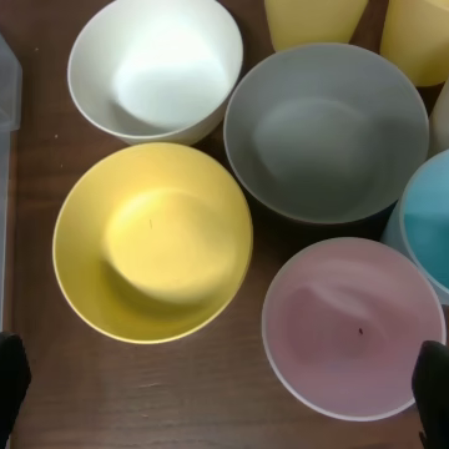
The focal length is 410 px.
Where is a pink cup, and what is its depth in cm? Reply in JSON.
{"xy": [352, 312], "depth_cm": 24.8}
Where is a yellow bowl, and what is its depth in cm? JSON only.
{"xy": [152, 238], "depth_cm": 27.9}
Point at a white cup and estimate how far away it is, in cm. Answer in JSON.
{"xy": [156, 60], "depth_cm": 31.6}
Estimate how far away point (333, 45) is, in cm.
25.3
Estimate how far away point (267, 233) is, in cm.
27.3
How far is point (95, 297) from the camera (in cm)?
24.9
